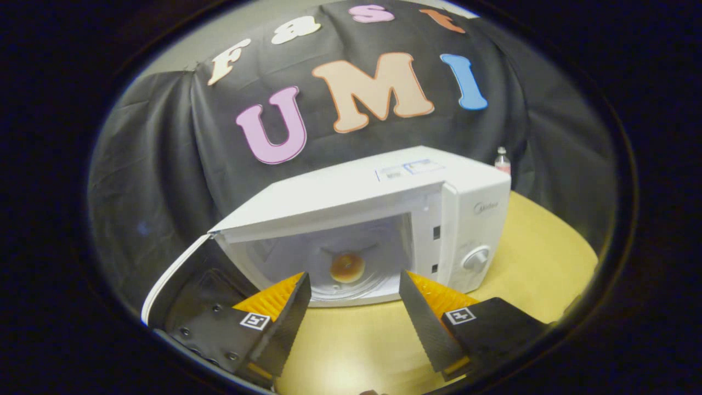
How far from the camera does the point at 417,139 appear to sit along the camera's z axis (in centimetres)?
54.9

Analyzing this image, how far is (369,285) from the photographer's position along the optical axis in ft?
0.958

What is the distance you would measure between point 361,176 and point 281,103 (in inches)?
20.60

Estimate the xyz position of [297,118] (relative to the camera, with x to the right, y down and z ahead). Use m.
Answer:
(-0.185, -0.336, 0.537)

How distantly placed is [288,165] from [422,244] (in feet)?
1.851

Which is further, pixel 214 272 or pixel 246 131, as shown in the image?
pixel 246 131

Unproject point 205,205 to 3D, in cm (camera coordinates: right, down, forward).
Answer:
(-74.3, 1.6, 68.3)

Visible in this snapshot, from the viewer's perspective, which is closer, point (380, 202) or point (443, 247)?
point (380, 202)

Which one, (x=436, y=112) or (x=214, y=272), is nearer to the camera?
(x=214, y=272)

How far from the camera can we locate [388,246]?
15.25 inches

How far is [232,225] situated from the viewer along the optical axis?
20.4 cm

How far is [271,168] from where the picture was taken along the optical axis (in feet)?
2.050

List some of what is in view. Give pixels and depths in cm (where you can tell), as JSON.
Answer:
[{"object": "wooden table", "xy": [542, 274]}, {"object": "white microwave", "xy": [384, 186], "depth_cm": 18.5}, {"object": "round brown bun", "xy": [346, 267], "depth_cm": 35.3}, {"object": "small bottle", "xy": [502, 161]}]

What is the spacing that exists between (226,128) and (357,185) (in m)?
0.722

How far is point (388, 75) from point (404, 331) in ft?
2.551

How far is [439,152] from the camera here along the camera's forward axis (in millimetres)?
293

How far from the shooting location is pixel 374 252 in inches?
15.08

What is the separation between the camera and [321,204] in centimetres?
18.7
